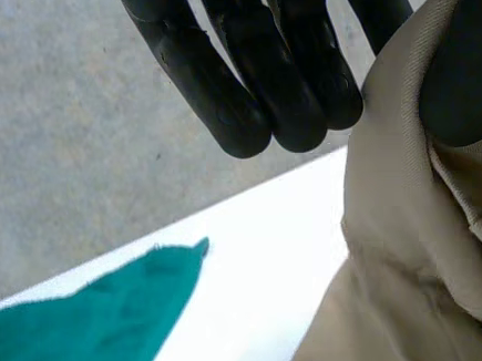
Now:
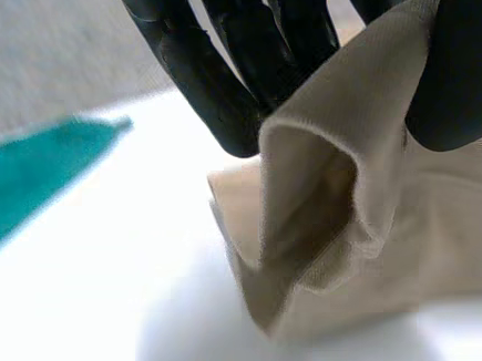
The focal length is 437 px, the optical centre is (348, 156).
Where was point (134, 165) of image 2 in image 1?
[225, 302]
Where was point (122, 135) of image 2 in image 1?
[205, 262]
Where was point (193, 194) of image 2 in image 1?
[287, 334]
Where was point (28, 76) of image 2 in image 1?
[111, 203]
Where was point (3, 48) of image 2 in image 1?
[90, 181]
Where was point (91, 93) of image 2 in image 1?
[166, 210]
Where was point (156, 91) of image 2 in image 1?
[223, 198]
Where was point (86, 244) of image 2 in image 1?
out of view
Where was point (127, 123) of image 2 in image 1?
[207, 247]
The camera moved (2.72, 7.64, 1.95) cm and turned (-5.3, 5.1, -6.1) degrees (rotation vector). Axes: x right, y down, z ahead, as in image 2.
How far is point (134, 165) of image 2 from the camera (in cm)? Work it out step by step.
Match in image 1: (225, 302)
Lens distortion: small
Without the rotation = (225, 302) rotated by (5.3, -5.1, 6.1) degrees = (173, 246)
Parallax in y = 246 - 165 = 81 px
Pixels from centre = 246 - 156 = 90 px
Depth = (focal length * move down - pixels from centre * move ahead) / parallax = (437 * 7.64 - 90 * 1.95) / 81 = (3338.68 - 175.5) / 81 = 3163.18 / 81 = 39.1 cm
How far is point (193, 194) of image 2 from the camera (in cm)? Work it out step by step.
Match in image 1: (287, 334)
Lens distortion: small
Without the rotation = (287, 334) rotated by (5.3, -5.1, 6.1) degrees = (233, 282)
Parallax in y = 282 - 194 = 88 px
Pixels from centre = 282 - 156 = 126 px
Depth = (focal length * move down - pixels from centre * move ahead) / parallax = (437 * 7.64 - 126 * 1.95) / 88 = (3338.68 - 245.7) / 88 = 3092.98 / 88 = 35.1 cm
